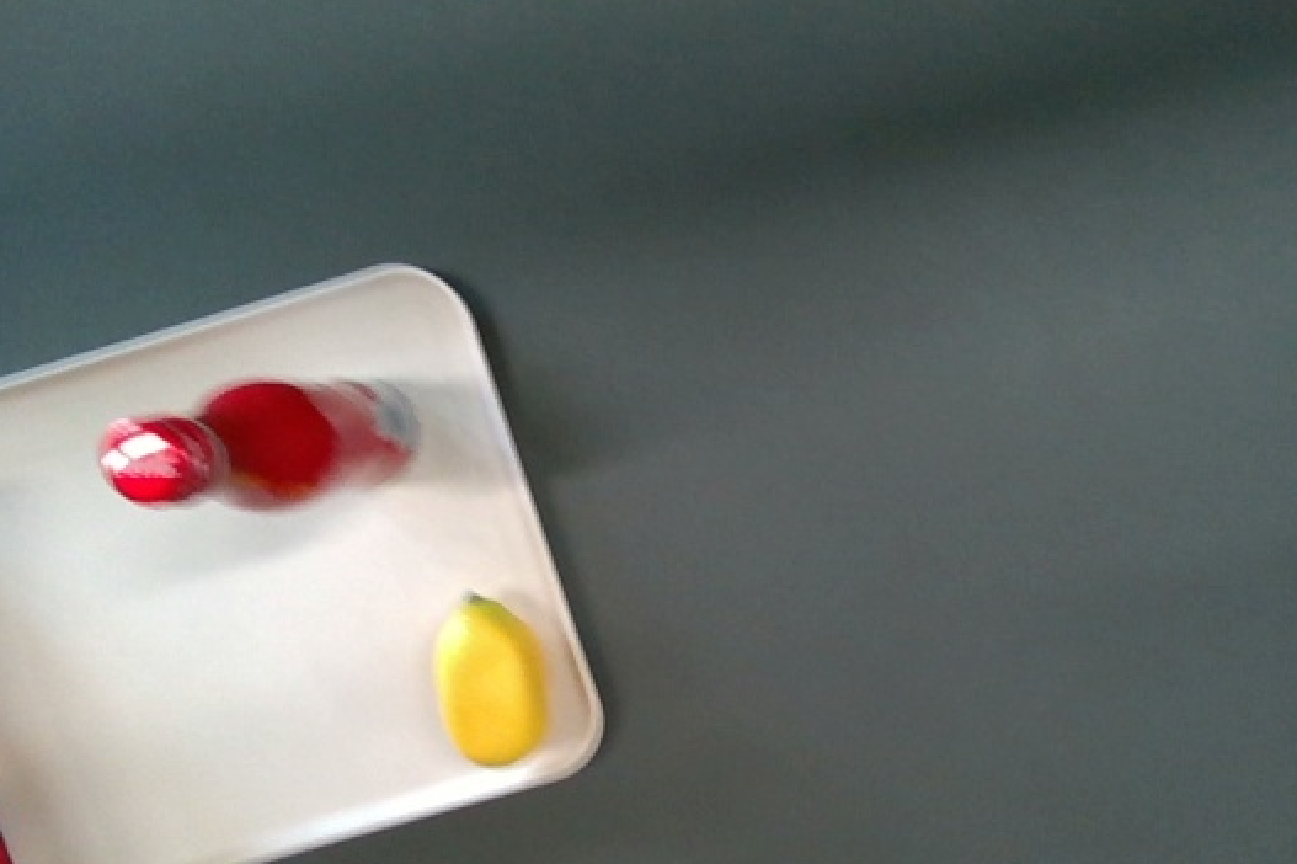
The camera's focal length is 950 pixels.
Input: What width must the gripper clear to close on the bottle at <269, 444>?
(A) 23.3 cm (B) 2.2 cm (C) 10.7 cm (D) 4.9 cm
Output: (D) 4.9 cm
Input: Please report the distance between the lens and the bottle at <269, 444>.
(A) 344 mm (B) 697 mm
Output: (A) 344 mm
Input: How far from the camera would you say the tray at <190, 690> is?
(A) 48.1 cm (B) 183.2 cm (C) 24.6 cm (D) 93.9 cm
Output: (A) 48.1 cm
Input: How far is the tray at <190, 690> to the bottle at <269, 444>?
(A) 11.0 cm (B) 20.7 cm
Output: (B) 20.7 cm
